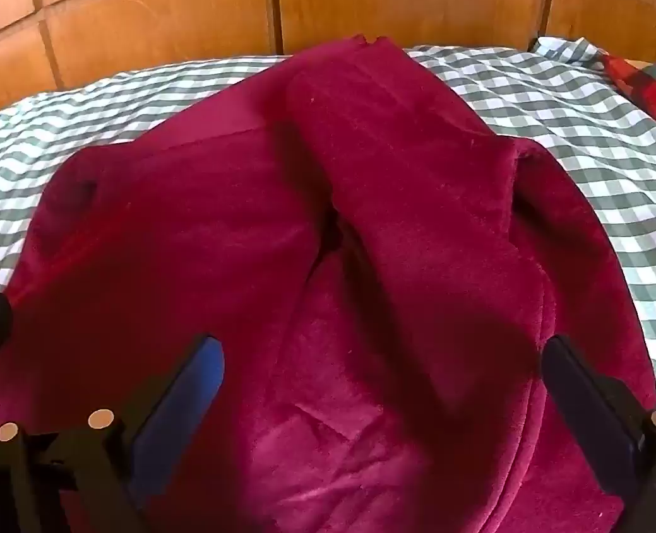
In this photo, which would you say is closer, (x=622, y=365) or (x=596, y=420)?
(x=596, y=420)

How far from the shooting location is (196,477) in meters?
0.124

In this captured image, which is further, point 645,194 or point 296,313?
point 645,194

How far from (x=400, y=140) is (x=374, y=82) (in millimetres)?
86

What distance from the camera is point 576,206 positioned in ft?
0.678

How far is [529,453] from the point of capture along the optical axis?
112mm

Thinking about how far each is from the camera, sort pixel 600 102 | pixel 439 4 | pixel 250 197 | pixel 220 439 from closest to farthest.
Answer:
pixel 220 439 → pixel 250 197 → pixel 600 102 → pixel 439 4

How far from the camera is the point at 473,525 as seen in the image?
10.2 cm

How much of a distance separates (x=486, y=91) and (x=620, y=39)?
381mm

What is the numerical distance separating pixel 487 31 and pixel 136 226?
1.725 feet

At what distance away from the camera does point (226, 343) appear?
157mm

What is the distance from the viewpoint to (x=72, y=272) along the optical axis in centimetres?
18.2

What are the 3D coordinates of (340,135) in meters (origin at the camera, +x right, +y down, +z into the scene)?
(0.006, -0.078, 0.225)

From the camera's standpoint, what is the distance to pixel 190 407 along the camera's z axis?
9.8cm

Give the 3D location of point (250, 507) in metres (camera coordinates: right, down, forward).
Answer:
(-0.031, 0.087, 0.120)

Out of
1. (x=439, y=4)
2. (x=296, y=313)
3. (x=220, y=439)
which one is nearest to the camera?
(x=220, y=439)

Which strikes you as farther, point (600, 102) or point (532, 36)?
point (532, 36)

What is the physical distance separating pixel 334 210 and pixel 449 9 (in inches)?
16.53

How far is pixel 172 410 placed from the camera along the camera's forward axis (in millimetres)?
88

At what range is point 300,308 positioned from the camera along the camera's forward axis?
0.175 metres

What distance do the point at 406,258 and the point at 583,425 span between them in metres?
0.103

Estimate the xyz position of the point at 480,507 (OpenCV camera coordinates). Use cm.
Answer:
(4.6, 8.2, 10.5)

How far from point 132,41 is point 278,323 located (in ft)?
1.776
